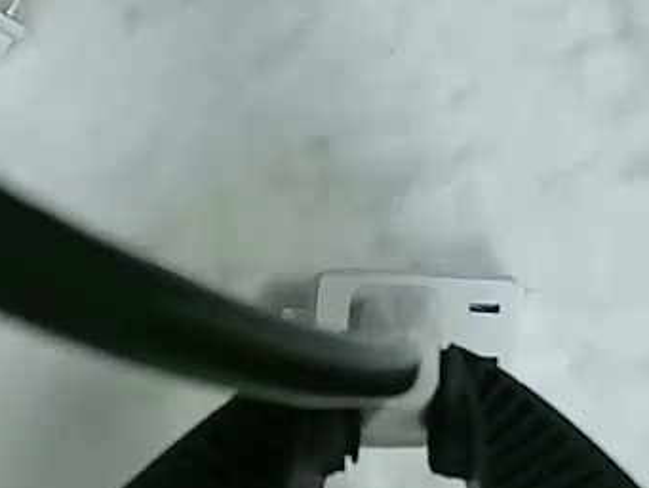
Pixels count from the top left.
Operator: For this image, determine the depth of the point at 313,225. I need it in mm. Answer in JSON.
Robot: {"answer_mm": 224}
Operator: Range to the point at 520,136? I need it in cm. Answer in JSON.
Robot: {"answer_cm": 22.9}
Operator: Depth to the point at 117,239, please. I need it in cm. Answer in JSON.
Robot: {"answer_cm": 22.6}
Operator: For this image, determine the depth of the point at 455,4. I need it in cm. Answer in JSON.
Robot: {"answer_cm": 24.5}
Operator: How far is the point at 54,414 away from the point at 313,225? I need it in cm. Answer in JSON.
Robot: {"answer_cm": 7.6}
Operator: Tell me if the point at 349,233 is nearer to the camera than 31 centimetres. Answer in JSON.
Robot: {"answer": true}
